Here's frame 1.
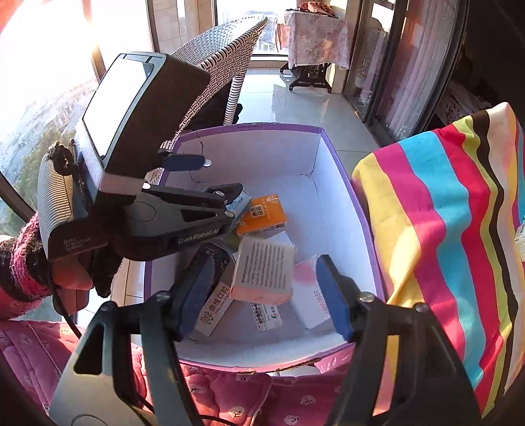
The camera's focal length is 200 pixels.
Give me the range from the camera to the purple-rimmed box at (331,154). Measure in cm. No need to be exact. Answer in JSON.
{"result_cm": 28}
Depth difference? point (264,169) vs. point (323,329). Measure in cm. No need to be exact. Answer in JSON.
{"result_cm": 15}
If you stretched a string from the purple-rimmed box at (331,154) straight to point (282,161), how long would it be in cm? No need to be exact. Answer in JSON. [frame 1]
{"result_cm": 10}
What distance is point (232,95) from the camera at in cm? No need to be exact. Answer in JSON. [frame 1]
{"result_cm": 44}
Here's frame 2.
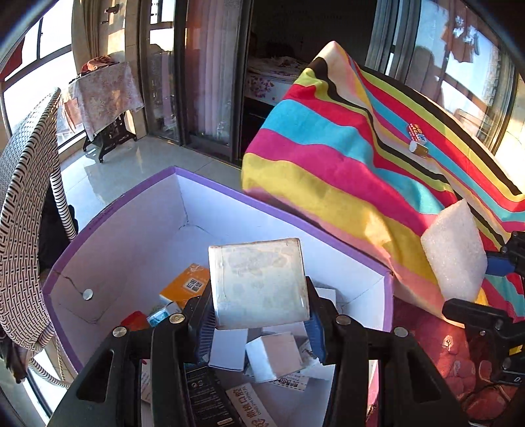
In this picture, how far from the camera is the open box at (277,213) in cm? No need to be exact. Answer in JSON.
{"result_cm": 21}
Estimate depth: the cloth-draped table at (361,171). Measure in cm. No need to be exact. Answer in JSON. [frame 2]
{"result_cm": 18}
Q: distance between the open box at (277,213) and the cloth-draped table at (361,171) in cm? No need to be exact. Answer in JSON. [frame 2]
{"result_cm": 10}
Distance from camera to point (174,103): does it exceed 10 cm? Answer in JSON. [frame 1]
{"result": false}
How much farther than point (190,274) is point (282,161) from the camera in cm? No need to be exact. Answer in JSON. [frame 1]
{"result_cm": 27}
